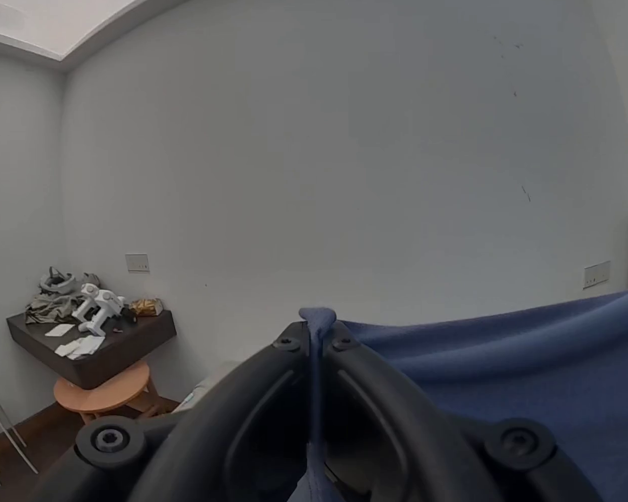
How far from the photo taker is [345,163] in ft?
3.284

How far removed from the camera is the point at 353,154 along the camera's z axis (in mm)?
987

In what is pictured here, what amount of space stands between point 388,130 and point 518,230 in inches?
24.90

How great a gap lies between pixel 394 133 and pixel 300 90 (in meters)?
0.399

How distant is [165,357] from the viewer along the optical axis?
1.420 metres

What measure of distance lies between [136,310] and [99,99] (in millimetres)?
1221

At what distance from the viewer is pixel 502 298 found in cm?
97.0

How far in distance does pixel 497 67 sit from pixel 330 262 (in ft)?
3.345

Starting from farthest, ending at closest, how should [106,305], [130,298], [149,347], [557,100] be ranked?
[130,298] → [149,347] → [106,305] → [557,100]

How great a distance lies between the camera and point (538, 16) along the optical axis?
669mm

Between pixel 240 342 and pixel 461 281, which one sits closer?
pixel 461 281

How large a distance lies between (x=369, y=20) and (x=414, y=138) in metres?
0.521

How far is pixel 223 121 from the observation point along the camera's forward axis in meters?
1.070

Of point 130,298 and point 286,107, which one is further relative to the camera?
point 130,298

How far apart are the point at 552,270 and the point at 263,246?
1.190 metres

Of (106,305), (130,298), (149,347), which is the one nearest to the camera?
(106,305)

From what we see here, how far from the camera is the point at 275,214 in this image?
1.100 m

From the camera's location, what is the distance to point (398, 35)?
2.777ft

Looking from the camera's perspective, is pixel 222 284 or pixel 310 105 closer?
pixel 310 105

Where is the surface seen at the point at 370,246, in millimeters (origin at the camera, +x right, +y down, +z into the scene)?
(209, -13, 1043)

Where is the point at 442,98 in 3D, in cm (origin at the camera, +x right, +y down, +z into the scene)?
(47.8, -54.3, 87.0)

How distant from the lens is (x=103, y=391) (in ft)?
2.709

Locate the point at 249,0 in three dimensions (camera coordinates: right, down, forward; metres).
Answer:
(-0.306, -1.116, 0.925)
